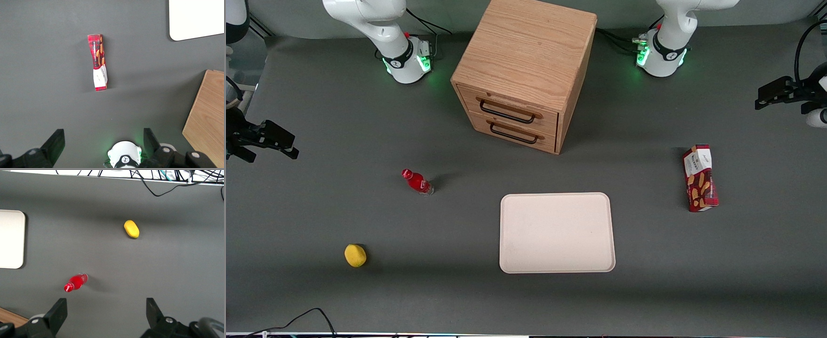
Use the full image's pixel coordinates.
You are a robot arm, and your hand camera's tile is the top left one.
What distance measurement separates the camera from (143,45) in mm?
578

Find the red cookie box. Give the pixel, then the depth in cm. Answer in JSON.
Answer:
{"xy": [98, 63], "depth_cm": 49.7}

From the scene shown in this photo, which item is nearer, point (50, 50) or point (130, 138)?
point (50, 50)

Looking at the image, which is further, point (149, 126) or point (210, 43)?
point (149, 126)

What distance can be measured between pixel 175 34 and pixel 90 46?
35.9 cm

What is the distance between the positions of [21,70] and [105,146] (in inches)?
22.31

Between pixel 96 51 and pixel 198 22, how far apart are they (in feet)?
1.439

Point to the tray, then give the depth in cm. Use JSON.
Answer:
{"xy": [196, 18], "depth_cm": 54.6}

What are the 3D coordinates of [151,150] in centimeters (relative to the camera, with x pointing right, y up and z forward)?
(3.3, -5.6, 11.7)

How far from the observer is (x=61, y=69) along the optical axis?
60.4cm

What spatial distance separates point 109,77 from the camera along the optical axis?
622 millimetres

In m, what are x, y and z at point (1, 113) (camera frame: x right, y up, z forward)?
(-0.554, -0.136, 0.669)

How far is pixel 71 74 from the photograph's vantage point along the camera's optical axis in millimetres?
613

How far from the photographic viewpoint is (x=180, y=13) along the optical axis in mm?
540

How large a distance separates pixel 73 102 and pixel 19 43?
1.112 ft

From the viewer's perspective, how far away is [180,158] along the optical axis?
0.327ft

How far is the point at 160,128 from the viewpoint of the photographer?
0.718 meters

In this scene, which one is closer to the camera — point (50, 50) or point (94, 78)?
point (94, 78)

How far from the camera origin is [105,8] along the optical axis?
531mm
